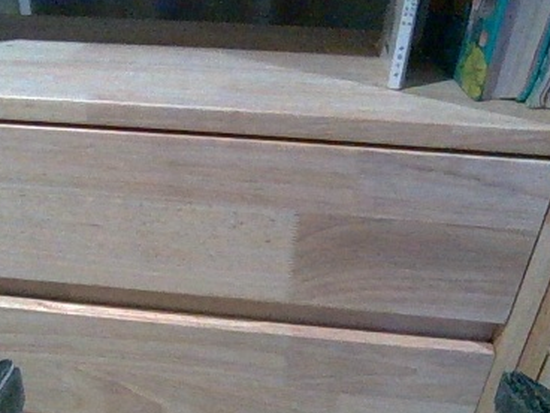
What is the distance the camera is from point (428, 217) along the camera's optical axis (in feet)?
1.37

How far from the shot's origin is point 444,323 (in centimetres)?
46.8

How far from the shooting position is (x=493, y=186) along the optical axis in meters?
0.41

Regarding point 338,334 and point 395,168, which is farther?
point 338,334

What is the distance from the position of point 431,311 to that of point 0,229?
0.33 m

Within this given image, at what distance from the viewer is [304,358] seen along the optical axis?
1.560ft

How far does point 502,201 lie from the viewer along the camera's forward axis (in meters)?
0.41

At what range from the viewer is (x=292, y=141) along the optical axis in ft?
1.31

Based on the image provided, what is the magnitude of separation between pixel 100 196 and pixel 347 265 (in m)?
0.18

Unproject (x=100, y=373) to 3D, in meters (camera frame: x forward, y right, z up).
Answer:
(0.493, -0.150, -0.144)

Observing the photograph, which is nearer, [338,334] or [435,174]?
[435,174]

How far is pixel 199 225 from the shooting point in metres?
0.42

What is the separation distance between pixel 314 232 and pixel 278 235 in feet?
0.08

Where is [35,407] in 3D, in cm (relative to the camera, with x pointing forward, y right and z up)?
(51.7, -22.1, -18.6)

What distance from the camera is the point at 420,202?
0.41m

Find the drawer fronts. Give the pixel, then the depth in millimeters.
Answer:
[160, 217], 424 millimeters

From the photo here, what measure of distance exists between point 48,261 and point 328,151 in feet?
0.75
